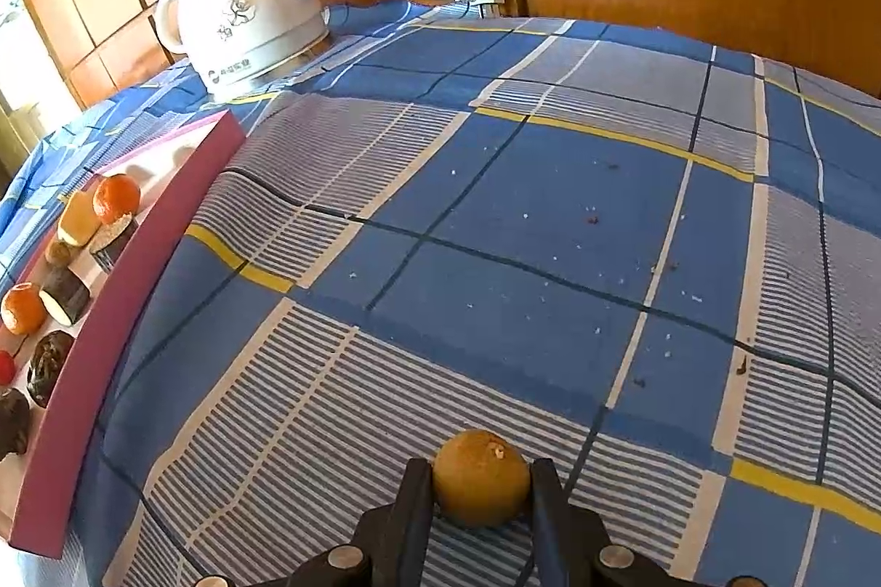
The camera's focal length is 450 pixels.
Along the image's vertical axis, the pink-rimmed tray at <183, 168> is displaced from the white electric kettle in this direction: down.
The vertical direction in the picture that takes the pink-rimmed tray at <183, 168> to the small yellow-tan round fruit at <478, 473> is down.
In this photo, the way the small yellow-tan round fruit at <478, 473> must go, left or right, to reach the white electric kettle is left.
